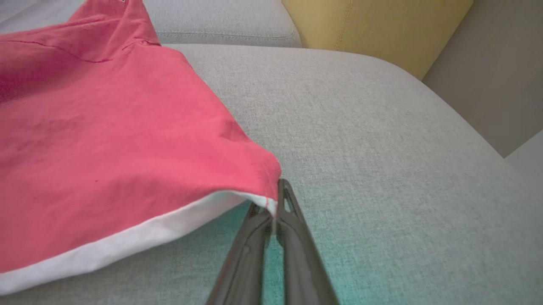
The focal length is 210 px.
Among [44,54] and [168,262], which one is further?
[44,54]

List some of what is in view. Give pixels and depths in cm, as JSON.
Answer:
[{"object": "shorts", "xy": [106, 140], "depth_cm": 13.2}]

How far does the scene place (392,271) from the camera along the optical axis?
0.408 ft

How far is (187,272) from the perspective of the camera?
0.110 m

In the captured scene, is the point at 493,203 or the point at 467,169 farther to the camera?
the point at 467,169

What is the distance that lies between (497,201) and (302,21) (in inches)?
22.78

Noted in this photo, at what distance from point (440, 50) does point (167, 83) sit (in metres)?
0.633

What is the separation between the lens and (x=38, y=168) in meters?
0.120

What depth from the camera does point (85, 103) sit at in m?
0.152

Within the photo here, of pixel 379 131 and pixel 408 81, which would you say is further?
pixel 408 81

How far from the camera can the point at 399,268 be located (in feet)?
0.413

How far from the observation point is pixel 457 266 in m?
0.132

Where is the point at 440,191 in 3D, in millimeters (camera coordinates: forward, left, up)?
(168, -138, -18)

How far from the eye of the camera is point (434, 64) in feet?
1.717

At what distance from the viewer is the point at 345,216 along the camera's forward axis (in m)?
0.141

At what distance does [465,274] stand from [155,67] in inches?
10.15

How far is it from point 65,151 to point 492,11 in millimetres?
714

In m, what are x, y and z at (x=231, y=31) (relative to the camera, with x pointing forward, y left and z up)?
(0.435, 0.084, 0.289)
